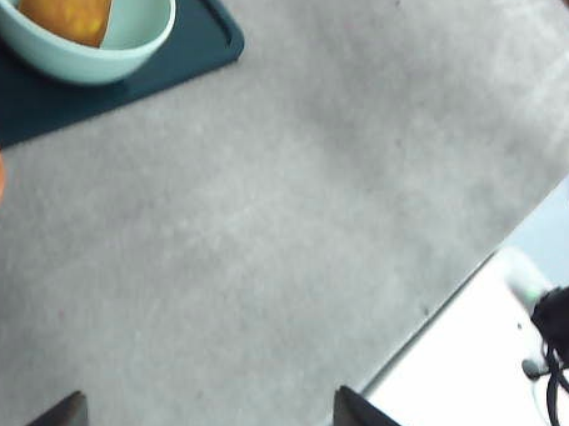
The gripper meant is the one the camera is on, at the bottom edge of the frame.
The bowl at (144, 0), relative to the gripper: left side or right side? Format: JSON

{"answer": "left"}

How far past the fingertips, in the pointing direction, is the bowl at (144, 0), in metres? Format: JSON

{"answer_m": 0.32}

